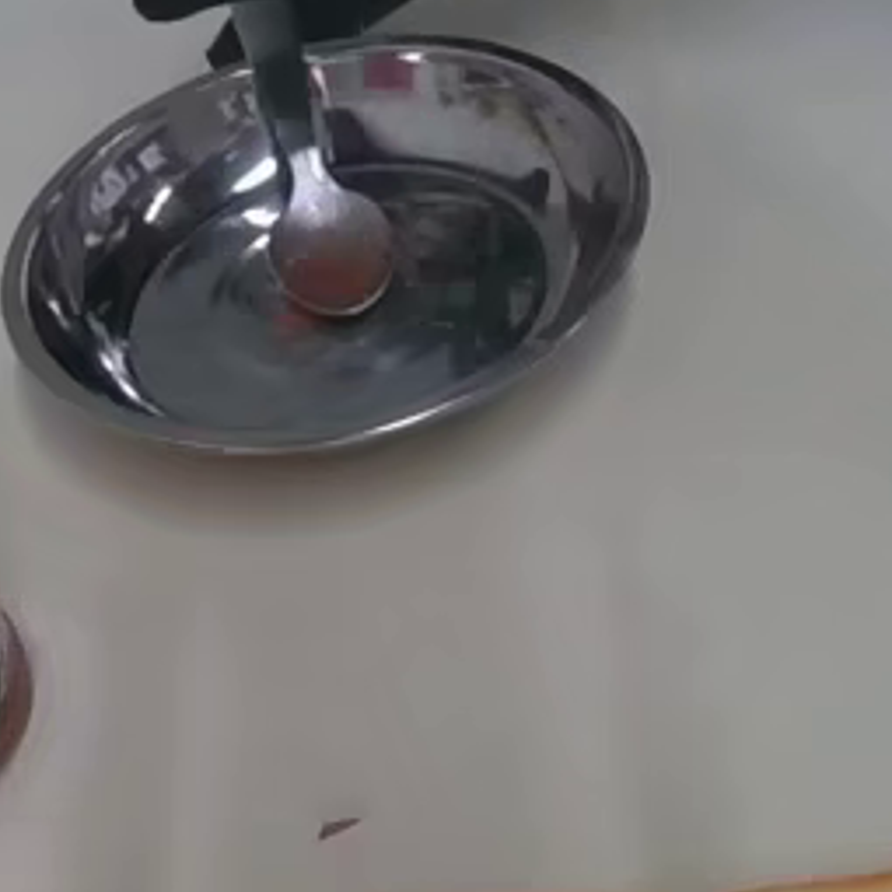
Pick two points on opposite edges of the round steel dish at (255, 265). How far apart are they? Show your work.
True span: about 14.1 cm
Opposite edges: (7, 326), (646, 171)
Apparent span = sqrt((646 - 7)^2 + (326 - 171)^2) = 658 px
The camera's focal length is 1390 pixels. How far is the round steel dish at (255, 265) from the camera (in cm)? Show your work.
Depth = focal length * true span / apparent span = 1390 * 14.1 / 658 = 29.8 cm
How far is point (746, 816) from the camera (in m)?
0.22
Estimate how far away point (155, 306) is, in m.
0.32
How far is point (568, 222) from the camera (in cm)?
29.9
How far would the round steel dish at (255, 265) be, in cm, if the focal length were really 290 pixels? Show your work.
Depth = focal length * true span / apparent span = 290 * 14.1 / 658 = 6.2 cm
